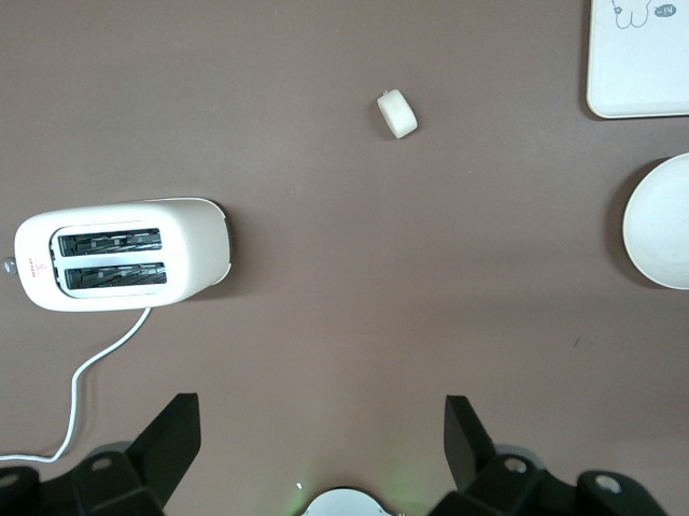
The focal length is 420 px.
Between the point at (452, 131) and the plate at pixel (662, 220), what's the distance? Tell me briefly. approx 0.340 meters
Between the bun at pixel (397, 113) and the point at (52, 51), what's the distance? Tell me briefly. approx 0.520 meters
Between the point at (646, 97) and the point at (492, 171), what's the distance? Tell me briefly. approx 0.232 meters
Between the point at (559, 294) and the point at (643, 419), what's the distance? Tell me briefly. approx 0.255 meters
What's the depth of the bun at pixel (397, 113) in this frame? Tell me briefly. I'd estimate 0.576 meters.
